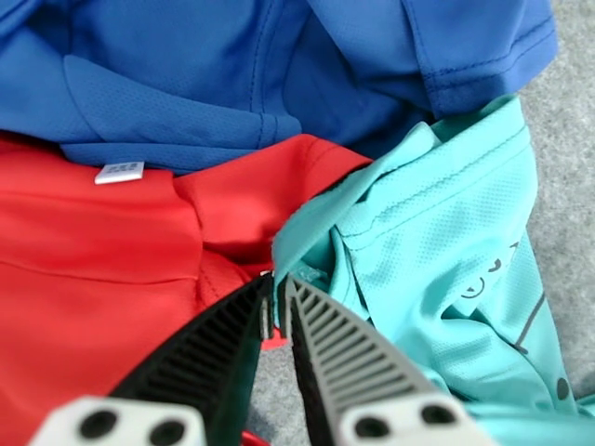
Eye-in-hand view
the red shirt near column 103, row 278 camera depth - 135 mm
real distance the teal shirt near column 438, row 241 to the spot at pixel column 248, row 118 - 81 mm
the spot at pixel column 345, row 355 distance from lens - 93 mm
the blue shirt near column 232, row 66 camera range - 159 mm
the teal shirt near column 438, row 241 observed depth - 150 mm
